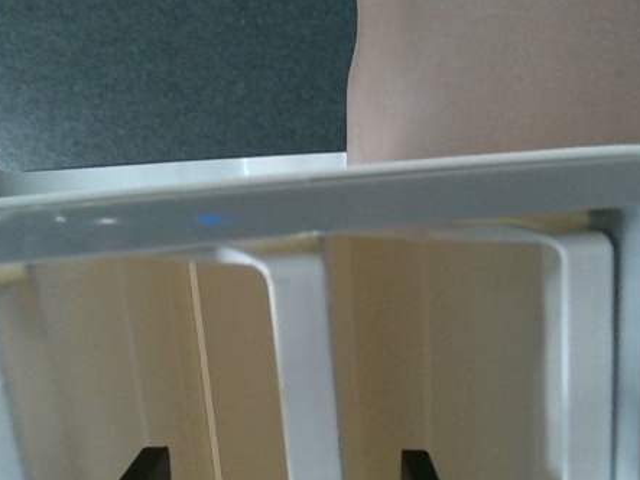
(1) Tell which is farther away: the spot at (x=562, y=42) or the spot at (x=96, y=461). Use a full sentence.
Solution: For the spot at (x=562, y=42) versus the spot at (x=96, y=461), the deeper object is the spot at (x=562, y=42).
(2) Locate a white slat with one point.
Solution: (x=302, y=405)
